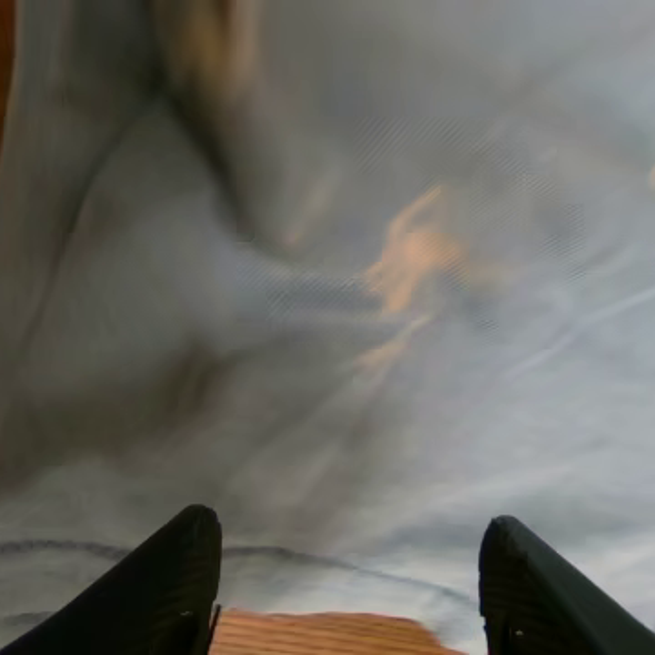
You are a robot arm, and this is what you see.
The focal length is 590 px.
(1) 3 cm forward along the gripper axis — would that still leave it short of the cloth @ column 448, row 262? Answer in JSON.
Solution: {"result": true}
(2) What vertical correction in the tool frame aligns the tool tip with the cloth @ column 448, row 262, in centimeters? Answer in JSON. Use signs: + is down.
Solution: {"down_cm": -3.0}
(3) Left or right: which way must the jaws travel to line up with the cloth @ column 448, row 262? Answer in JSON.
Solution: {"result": "right"}
